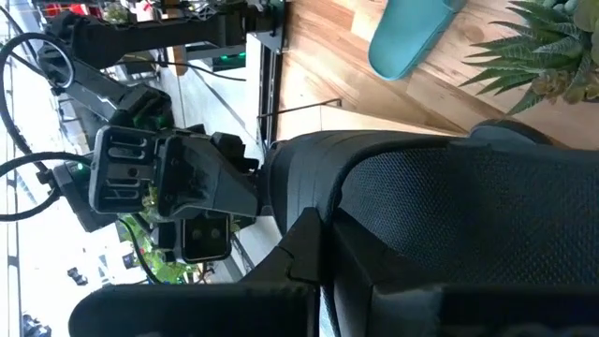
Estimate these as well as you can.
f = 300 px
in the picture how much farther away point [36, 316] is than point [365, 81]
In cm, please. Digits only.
315.6

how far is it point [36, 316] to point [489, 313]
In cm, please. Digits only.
522.3

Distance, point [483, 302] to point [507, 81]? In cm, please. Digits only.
30.8

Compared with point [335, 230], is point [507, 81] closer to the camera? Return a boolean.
False

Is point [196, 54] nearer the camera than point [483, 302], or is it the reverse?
point [483, 302]

